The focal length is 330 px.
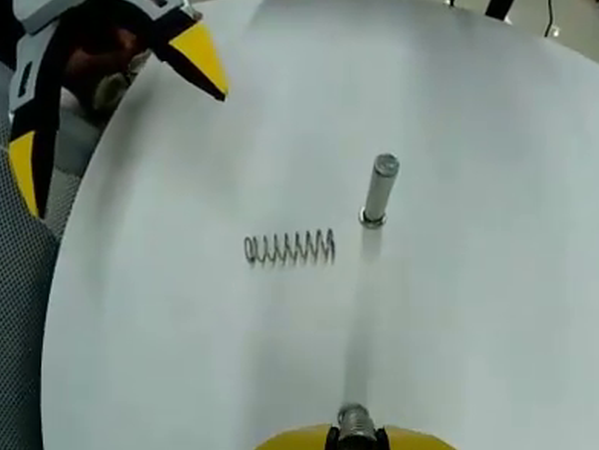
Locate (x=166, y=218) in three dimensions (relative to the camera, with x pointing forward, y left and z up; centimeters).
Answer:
(21.2, 9.2, 0.8)

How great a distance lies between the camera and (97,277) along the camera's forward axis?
0.201 metres

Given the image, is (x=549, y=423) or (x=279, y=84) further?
(x=279, y=84)

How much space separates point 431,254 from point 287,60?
209mm

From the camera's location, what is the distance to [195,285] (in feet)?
0.622

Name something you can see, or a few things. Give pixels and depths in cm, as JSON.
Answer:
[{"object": "loose spring", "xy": [290, 245], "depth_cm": 19.3}, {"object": "bare pin", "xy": [380, 190], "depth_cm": 15.7}]

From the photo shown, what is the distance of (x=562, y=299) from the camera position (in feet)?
0.528

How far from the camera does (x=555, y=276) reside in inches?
6.62

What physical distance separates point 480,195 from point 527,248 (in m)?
0.050

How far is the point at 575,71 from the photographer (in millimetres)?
263

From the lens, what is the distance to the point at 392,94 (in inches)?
9.45

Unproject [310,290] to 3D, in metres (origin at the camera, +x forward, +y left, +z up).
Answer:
(0.181, -0.006, -0.037)

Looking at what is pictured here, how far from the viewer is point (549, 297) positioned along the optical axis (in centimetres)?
16.3

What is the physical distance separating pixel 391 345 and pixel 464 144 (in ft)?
0.513

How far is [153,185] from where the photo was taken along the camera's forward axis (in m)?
0.225

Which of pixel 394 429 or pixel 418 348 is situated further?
pixel 418 348

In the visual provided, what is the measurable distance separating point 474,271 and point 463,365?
58 millimetres

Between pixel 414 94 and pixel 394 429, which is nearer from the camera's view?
pixel 394 429
